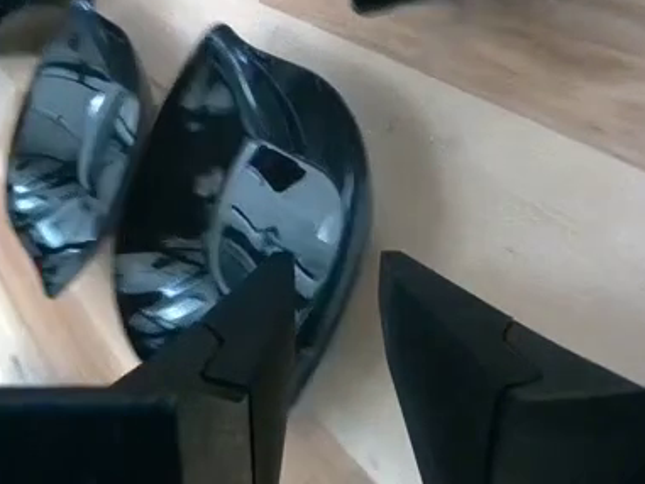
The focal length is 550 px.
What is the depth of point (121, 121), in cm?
19.2
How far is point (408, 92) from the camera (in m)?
0.140
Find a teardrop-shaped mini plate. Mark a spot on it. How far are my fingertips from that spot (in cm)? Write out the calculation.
Where the fingertips would meet: at (340, 280), depth ≈ 11.0 cm
Teardrop-shaped mini plate: at (80, 119), depth ≈ 20.0 cm
Forward = object depth − fingertip depth = 20.0 − 11.0 = 9.0 cm
Right of the fingertips ≈ -8.7 cm
Down from the fingertips ≈ -4.3 cm
Total distance = √(forward² + right² + down²) = √(9.0² + (-8.7)² + (-4.3)²) = 13.2 cm
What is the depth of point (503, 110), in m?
0.124
